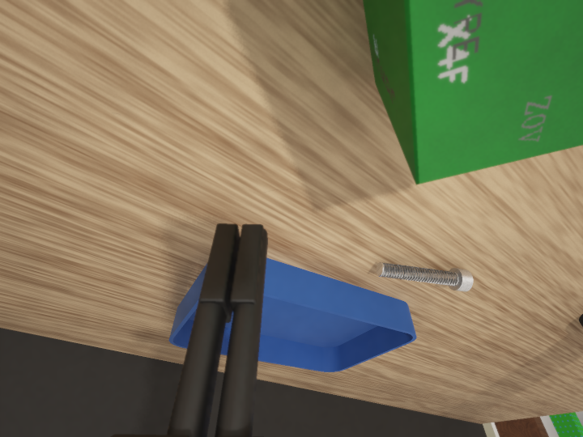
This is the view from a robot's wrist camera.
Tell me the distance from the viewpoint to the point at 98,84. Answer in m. about 0.141 m
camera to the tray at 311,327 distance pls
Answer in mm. about 347 mm
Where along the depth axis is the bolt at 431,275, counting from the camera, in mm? about 246 mm
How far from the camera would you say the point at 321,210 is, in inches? about 8.1 in
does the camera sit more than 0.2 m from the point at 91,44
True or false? false
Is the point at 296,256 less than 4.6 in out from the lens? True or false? false
